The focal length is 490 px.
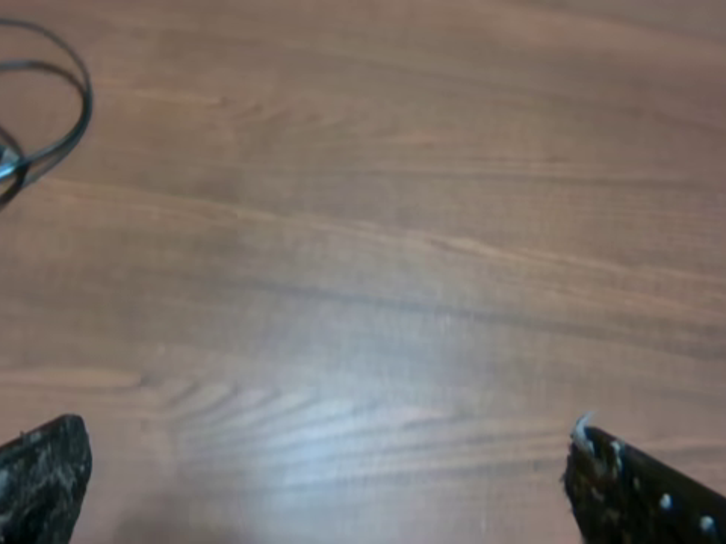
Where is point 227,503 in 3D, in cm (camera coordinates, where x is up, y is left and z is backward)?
(-16.5, 9.7, -34.3)

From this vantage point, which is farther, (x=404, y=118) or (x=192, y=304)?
(x=404, y=118)

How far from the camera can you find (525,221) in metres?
0.501

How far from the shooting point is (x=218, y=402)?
36.9cm

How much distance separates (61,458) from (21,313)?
35.1cm

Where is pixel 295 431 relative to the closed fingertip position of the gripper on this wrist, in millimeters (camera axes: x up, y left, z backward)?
(-88, 45, -278)

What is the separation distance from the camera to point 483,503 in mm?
382

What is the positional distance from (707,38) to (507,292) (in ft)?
1.749

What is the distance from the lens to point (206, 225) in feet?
1.396

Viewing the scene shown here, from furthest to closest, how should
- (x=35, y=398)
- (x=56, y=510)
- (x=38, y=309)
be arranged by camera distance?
(x=38, y=309) > (x=35, y=398) > (x=56, y=510)

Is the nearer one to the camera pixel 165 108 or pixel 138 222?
pixel 138 222

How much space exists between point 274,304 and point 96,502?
0.626ft

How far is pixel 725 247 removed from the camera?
0.542 meters

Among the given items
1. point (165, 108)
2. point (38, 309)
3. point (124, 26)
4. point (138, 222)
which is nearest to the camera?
point (38, 309)

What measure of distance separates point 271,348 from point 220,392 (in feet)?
0.172

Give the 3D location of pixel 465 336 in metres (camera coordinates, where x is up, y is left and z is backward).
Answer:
(-0.056, -0.088, -0.435)

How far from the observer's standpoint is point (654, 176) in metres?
0.565

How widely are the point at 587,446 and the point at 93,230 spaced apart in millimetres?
417

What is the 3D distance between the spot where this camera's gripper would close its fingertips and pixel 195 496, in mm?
298

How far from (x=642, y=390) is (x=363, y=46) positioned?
0.452 meters

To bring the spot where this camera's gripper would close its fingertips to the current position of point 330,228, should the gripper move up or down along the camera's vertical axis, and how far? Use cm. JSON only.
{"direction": "up", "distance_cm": 7.3}

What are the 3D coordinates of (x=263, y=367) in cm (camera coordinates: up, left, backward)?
(-7.6, 7.9, -38.7)

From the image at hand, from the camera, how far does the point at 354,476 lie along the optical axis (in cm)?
36.9

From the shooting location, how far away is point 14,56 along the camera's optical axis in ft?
1.493

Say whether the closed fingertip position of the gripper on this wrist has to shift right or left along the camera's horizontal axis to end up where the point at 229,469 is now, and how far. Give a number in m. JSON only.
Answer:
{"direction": "left", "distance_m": 0.092}

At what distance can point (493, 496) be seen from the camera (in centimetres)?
38.6

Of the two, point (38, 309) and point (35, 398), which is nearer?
point (35, 398)
